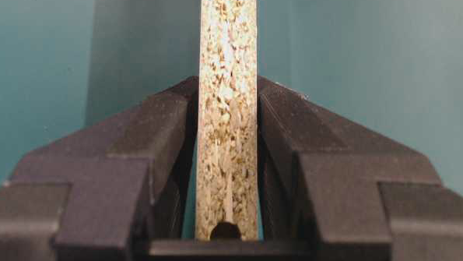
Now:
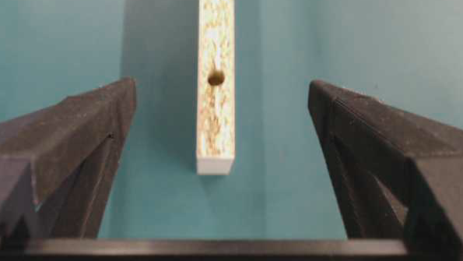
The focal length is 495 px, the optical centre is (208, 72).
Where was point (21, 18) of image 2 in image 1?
out of view
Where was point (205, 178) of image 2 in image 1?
out of view
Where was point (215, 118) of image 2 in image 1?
out of view
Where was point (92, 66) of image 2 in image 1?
hidden
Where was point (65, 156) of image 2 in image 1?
on the gripper
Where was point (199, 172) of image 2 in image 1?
out of view
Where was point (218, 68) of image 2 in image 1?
[229, 222]
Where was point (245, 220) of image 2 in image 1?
out of view
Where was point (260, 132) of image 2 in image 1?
out of view
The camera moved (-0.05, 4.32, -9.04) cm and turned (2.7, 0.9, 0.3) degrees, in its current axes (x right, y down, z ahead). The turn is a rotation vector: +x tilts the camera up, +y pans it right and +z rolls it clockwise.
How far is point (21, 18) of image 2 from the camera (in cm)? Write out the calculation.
Match in image 1: out of view, so can't triangulate
Depth by eye: about 26.6 cm
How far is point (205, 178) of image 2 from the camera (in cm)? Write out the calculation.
Match in image 1: out of view, so can't triangulate
Depth by eye: about 24.1 cm
